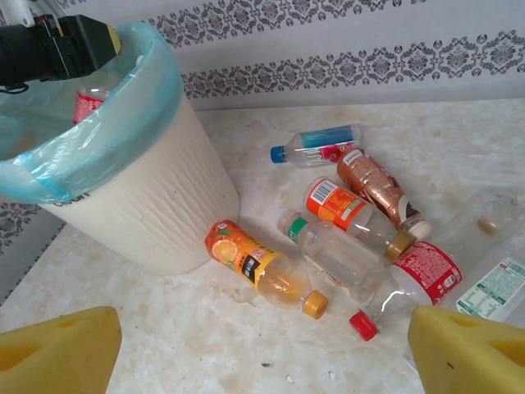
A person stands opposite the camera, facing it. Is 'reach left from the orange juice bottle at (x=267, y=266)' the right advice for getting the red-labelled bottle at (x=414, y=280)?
yes
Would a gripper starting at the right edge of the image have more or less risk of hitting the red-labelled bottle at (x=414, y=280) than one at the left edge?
more
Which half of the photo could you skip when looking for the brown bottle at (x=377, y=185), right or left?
left
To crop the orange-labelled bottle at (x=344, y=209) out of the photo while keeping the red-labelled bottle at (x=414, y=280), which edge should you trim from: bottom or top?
top
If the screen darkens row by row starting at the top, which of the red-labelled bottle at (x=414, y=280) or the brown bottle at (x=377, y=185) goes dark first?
the brown bottle
